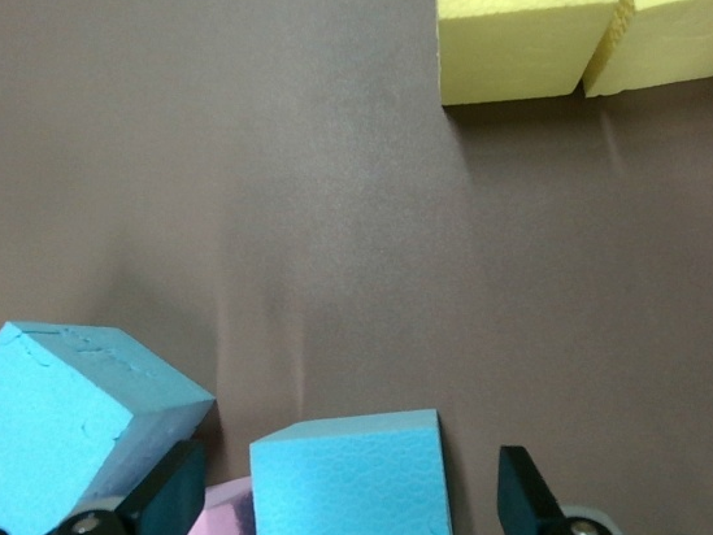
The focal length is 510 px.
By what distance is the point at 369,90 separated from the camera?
23.9cm

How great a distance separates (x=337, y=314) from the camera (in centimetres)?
22.2

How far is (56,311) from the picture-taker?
246 mm

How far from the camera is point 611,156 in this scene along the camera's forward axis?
0.21 metres

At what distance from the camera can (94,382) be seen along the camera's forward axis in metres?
0.17

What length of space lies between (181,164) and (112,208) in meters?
0.04

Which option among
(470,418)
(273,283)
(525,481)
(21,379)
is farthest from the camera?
(273,283)

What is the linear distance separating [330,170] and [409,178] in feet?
0.12

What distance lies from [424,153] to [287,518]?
158mm

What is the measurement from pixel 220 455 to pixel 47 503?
6.9cm

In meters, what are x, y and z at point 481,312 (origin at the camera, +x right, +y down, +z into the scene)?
(0.053, 0.019, 0.212)

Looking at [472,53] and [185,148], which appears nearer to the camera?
[472,53]

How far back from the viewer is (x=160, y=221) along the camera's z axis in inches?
9.65

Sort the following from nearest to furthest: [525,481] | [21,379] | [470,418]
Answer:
[525,481] < [21,379] < [470,418]

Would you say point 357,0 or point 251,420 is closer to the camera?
point 251,420

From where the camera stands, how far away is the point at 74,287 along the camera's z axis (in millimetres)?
246

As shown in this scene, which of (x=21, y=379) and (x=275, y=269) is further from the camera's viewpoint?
(x=275, y=269)

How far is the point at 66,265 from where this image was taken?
24.9 cm

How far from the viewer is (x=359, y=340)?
0.22m

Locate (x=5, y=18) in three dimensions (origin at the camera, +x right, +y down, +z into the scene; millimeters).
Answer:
(-187, -132, 281)

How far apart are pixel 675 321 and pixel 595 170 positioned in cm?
7.1

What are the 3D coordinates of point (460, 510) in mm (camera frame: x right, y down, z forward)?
(42, 99, 199)

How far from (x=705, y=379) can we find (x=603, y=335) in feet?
0.14
